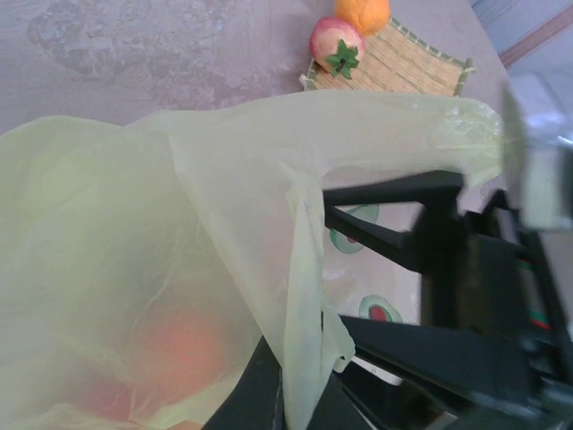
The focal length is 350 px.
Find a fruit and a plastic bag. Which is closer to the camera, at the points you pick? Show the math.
Fruit: pixel (337, 45), depth ≈ 35.7 cm
Plastic bag: pixel (164, 236), depth ≈ 28.0 cm
Depths: 28.0 < 35.7
Closer: plastic bag
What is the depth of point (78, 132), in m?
0.274
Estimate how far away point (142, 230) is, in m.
0.276
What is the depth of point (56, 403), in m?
0.231
